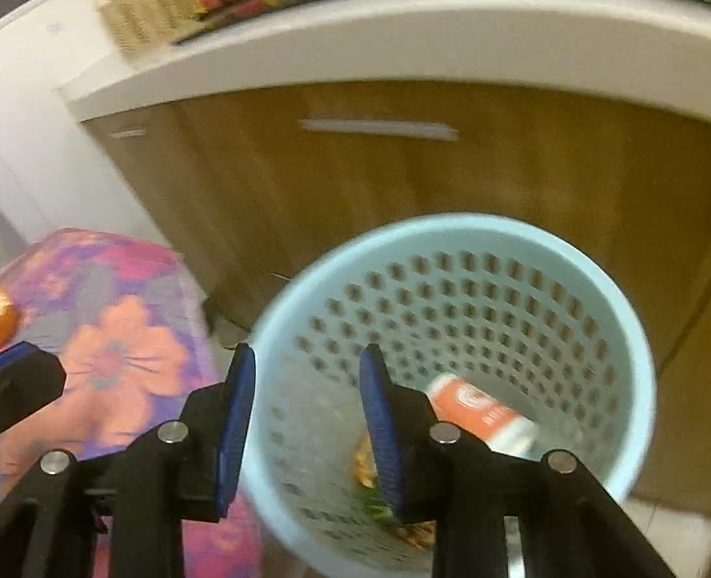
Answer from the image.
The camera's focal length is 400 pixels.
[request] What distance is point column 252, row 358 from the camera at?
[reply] Roughly 11.4 cm.
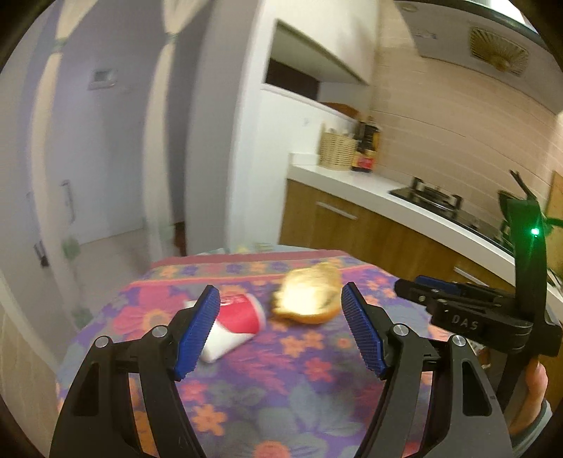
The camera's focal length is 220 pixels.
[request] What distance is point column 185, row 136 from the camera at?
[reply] Roughly 73.9 cm.
